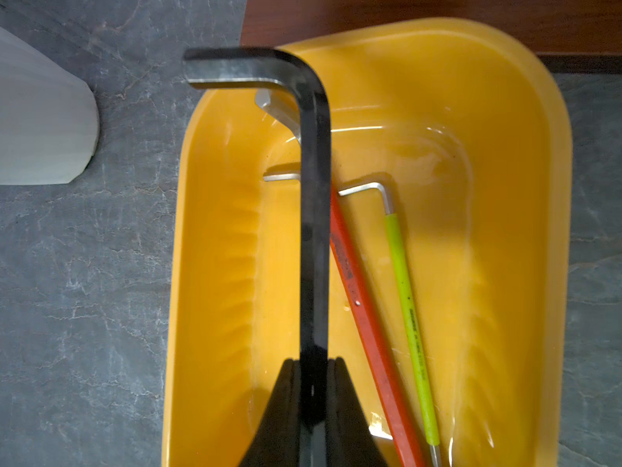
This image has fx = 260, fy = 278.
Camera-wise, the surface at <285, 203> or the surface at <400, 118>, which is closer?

surface at <400, 118>

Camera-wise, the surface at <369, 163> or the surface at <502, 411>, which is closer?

surface at <502, 411>

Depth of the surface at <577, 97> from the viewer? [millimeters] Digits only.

134

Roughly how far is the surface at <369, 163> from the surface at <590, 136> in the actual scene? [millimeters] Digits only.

109

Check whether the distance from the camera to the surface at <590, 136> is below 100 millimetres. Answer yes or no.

No

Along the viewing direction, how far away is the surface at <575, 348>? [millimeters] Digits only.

134

